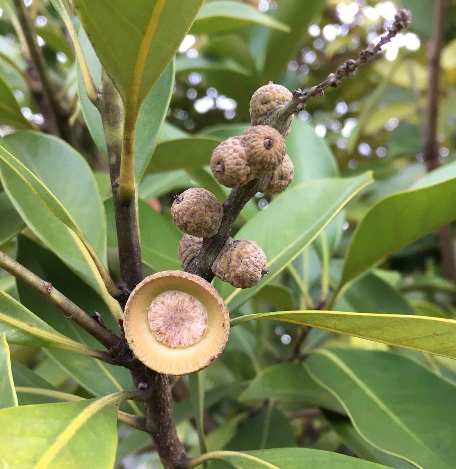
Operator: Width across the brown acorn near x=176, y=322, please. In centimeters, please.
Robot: 2.2
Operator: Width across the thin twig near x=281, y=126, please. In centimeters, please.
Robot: 0.5
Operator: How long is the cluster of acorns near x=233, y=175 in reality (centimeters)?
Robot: 4.2
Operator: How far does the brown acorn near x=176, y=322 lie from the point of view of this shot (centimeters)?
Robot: 15.0
